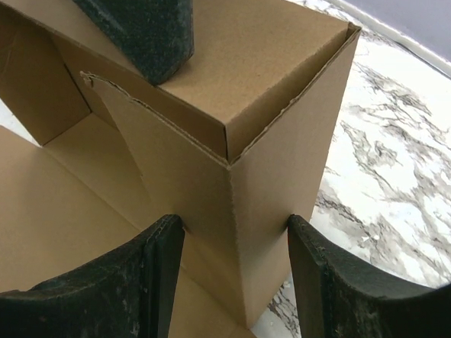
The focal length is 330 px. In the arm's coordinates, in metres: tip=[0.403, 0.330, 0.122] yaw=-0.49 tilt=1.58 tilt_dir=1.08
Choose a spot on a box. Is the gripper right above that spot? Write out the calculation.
Box: pixel (201, 147)
Going straight down, the gripper lands at: (232, 304)
Gap right in the picture ≈ -0.007 m
Gap up in the picture ≈ -0.022 m, after correcting for the viewing angle (in raw pixels, the point is above the landing spot)
Picture right, in the arm's axes = (cos(yaw), sin(yaw)) = (cos(-0.49), sin(-0.49)) = (0.882, -0.471)
Picture up, in the arm's axes = (-sin(yaw), cos(yaw)) = (0.471, 0.882)
Move = gap right × picture right + gap up × picture up = -0.007 × (0.882, -0.471) + (-0.022) × (0.471, 0.882) = (-0.017, -0.016) m
Goal = tip + move = (0.403, 0.330) + (-0.017, -0.016) = (0.386, 0.314) m
Distance to move = √((-0.017)² + (-0.016)²) = 0.023 m
Lined up (within 0.02 m)? 0.023 ≥ 0.02, so no
